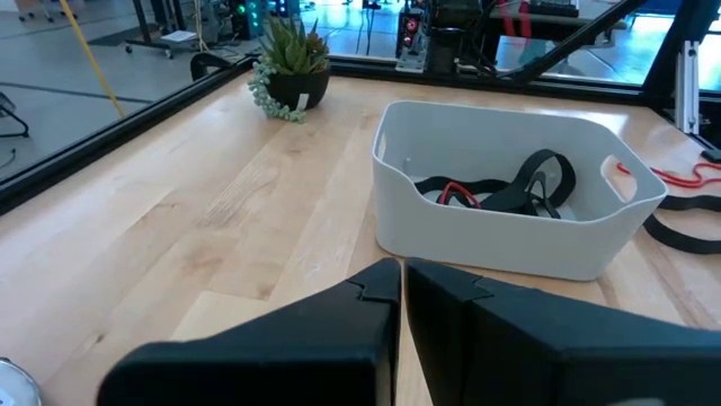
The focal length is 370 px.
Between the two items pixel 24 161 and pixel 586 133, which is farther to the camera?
pixel 24 161

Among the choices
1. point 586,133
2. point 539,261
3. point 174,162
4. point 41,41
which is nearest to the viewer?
point 539,261

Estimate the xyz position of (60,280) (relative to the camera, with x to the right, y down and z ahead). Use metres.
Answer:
(-0.218, 0.053, 0.259)

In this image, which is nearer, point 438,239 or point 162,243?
point 438,239

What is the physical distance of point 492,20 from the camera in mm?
1055

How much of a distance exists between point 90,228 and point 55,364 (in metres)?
0.13

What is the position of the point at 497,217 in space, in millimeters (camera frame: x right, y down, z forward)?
(92, 7, 251)

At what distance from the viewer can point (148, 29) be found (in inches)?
153.13

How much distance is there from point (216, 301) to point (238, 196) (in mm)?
129

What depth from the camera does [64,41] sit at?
4.06 m

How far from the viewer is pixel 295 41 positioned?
470 millimetres

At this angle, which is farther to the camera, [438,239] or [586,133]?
[586,133]

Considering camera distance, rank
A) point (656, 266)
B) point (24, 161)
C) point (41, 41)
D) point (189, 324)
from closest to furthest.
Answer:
point (189, 324) < point (656, 266) < point (24, 161) < point (41, 41)

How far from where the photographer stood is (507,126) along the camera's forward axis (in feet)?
1.13

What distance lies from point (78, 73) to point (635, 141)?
4.16m

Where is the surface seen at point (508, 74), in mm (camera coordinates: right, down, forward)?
(265, -241, 663)

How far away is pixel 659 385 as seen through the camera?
4.0 cm

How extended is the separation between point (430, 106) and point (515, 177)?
0.342 ft

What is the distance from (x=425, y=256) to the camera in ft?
0.94

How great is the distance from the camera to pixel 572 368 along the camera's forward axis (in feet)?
0.14

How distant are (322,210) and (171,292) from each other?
0.465ft

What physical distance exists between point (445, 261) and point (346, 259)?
7.8 centimetres

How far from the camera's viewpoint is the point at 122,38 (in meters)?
4.02
